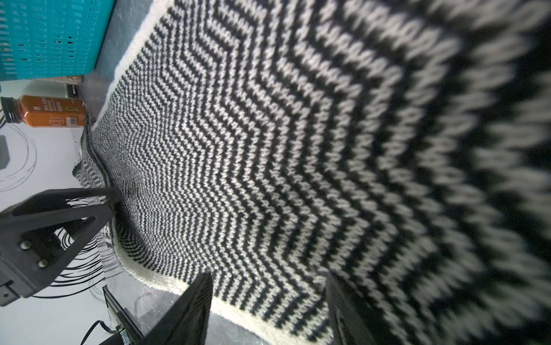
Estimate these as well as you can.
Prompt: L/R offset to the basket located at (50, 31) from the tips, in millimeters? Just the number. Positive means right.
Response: -248

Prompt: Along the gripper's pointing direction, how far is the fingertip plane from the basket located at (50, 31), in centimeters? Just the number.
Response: 19

